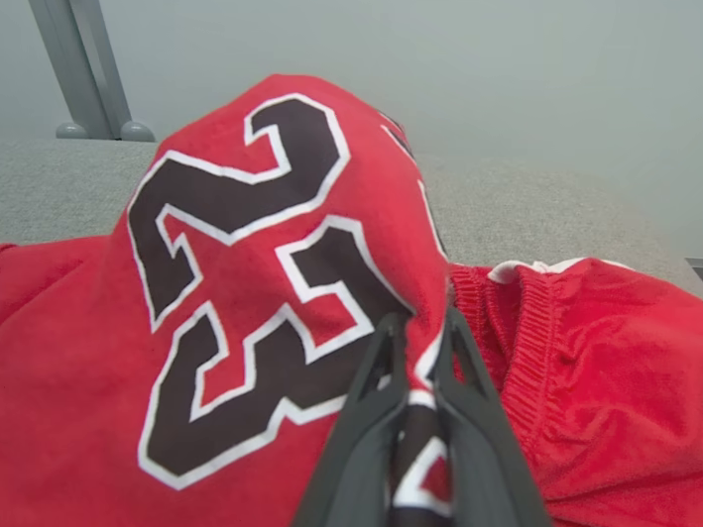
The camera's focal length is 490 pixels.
Depth reading at the point at (x=190, y=465)? A rough figure will do. Don't use digits.
eleven centimetres
which is deeper the point at (x=95, y=73) or the point at (x=563, y=178)
the point at (x=95, y=73)
Camera-to-point at (x=660, y=252) range? A rough figure will do. Don't use digits.
thirty centimetres
The point at (x=572, y=99) is further than the point at (x=342, y=370) by how much? A rough figure will do. Don't use digits.
fifty-three centimetres
What depth would a depth sensor at the camera report for the point at (x=343, y=65)? A rough figure will do. Don't use digits.
sixty-two centimetres
I'd like to know the distance between the point at (x=190, y=465) and the point at (x=660, y=252). A rough figure will do. Don't use digits.
thirty-one centimetres
